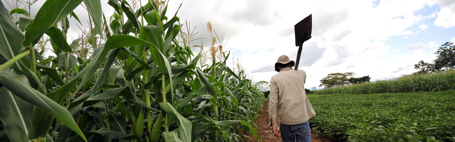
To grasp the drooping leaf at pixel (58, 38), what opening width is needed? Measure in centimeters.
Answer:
Roughly 6.5cm.
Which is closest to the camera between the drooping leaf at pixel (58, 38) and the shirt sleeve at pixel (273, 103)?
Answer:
The drooping leaf.
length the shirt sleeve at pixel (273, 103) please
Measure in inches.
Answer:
Roughly 24.2in.
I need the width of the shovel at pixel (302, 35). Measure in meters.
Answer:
Roughly 0.212m.
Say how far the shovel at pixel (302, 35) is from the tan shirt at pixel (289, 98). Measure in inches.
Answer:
Roughly 34.1in.
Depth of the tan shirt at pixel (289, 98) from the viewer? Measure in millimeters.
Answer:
Roughly 2839mm.
